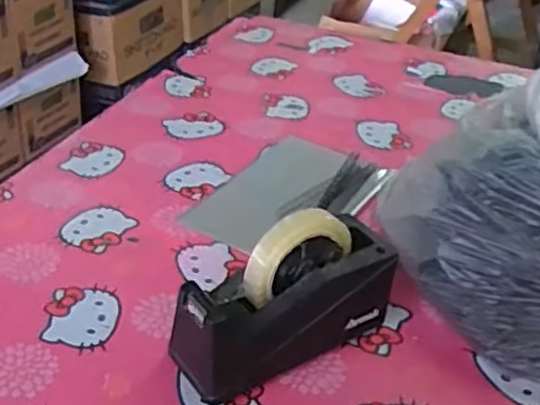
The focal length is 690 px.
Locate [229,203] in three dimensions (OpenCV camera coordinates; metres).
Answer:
(-0.051, 0.001, 0.847)

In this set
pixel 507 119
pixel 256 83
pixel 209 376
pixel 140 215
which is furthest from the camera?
pixel 256 83

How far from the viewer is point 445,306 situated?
653mm

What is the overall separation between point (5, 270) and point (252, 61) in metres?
0.681

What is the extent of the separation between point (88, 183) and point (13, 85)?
5.559 feet

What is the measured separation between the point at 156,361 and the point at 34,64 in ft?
6.804

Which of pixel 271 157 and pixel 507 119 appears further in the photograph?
pixel 271 157

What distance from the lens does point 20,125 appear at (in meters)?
2.519

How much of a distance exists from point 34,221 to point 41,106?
192.1 centimetres

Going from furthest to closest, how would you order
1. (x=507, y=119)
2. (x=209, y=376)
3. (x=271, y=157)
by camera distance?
(x=271, y=157), (x=507, y=119), (x=209, y=376)

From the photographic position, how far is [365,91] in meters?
1.173

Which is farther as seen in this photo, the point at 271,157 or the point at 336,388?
the point at 271,157

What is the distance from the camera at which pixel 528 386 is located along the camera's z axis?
2.098 ft

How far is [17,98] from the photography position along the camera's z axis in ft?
7.998

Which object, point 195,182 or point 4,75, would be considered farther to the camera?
point 4,75

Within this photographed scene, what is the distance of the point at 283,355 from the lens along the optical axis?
0.618m

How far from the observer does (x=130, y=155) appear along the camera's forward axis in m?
0.944

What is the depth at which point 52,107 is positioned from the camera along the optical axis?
8.666 ft

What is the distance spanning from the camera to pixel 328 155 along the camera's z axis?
3.150 feet

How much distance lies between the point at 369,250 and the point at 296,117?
0.466 meters

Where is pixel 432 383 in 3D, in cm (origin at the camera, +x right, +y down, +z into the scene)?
(14.8, 16.6, 63.9)

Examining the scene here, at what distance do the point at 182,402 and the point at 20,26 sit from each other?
2059 millimetres

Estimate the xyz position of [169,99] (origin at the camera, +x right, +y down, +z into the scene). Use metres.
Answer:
(-0.161, -0.163, 1.098)
